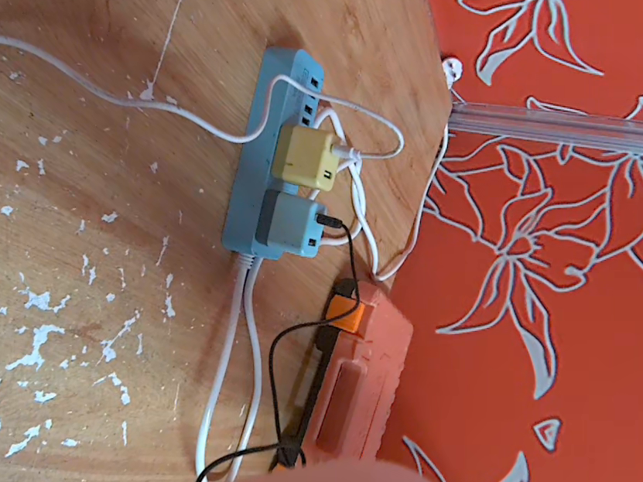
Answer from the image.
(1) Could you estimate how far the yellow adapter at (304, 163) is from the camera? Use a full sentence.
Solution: The z-distance from the camera to the yellow adapter at (304, 163) is 15.4 inches.
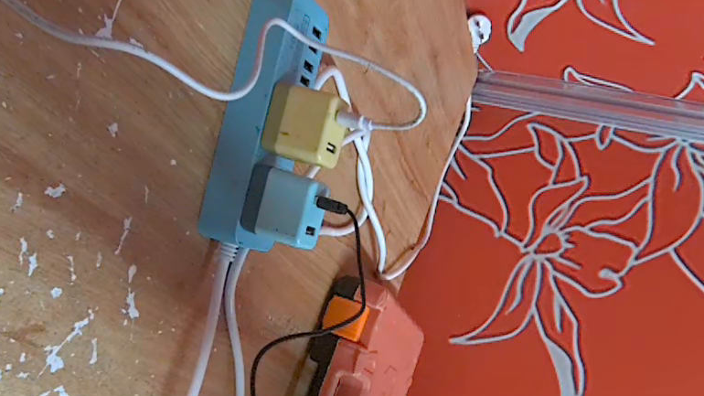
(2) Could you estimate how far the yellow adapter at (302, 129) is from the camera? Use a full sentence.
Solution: The z-distance from the camera to the yellow adapter at (302, 129) is 14.7 inches.
